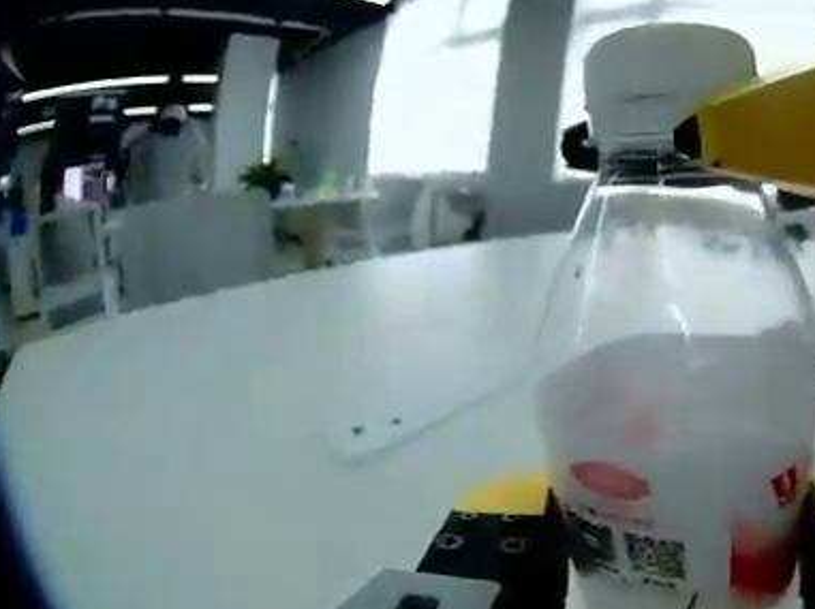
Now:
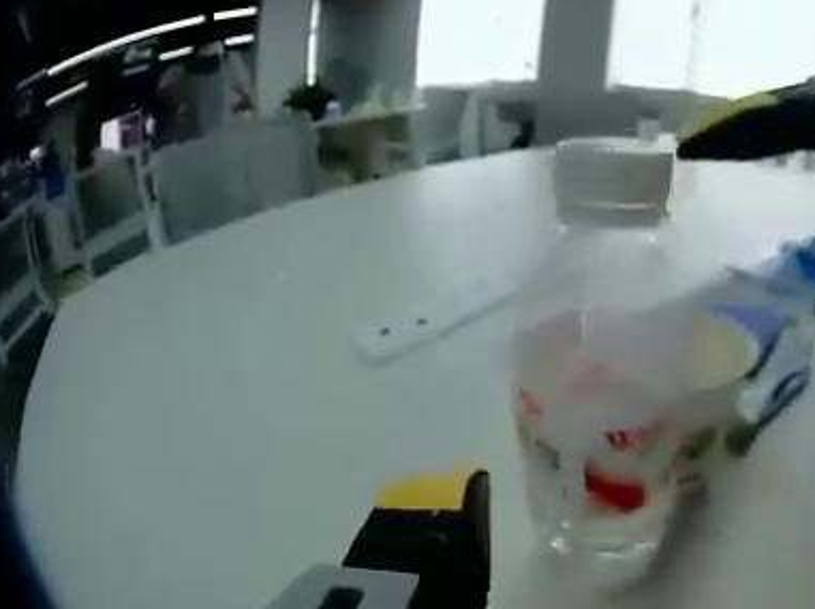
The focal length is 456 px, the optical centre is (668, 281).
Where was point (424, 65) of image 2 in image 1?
[376, 153]
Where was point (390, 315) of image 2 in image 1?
[363, 412]
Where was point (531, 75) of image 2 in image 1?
[482, 166]
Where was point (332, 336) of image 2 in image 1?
[301, 432]
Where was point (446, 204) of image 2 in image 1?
[412, 294]
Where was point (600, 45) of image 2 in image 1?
[548, 136]
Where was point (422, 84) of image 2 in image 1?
[374, 172]
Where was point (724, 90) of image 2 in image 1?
hidden
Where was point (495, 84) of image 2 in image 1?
[446, 174]
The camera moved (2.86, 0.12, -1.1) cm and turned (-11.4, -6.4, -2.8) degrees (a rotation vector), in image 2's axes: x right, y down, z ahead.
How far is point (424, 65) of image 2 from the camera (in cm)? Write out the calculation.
In image 1: (376, 153)
Lens distortion: too large to triangulate
Depth ≈ 347.5 cm
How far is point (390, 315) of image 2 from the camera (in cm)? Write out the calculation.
In image 1: (363, 412)
Lens distortion: too large to triangulate
Depth ≈ 34.4 cm
